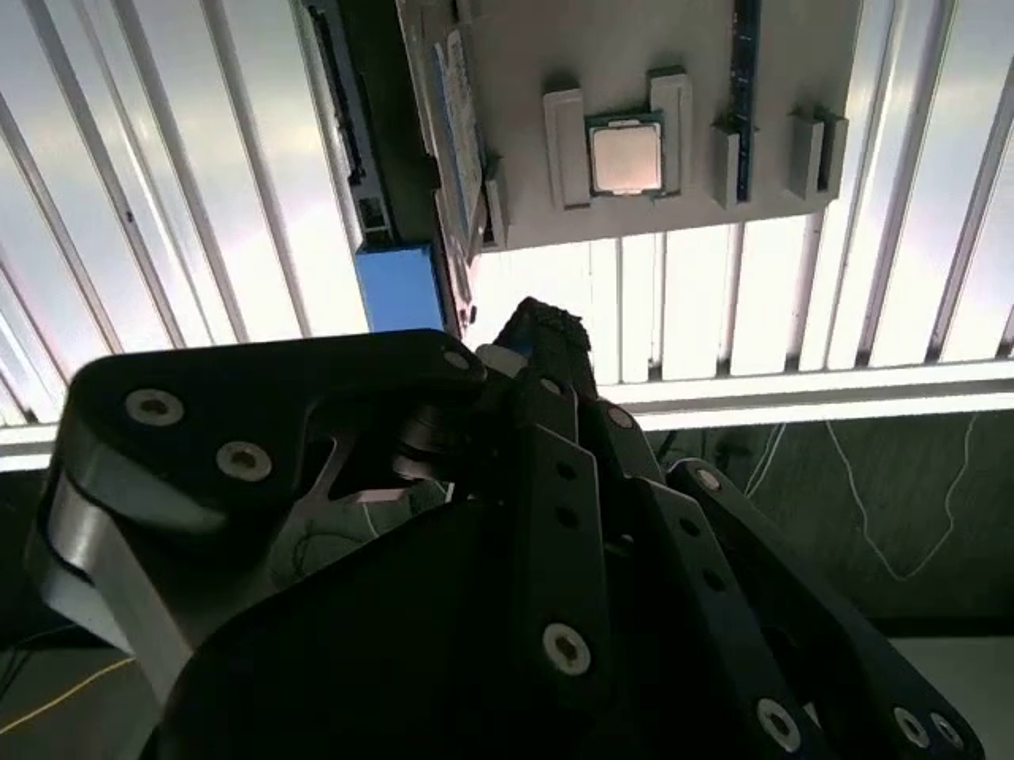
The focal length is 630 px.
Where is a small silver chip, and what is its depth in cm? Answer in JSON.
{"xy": [628, 143], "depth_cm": 28.7}
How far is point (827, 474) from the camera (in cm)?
147.3
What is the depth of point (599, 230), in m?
0.32
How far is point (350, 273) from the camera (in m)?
0.35
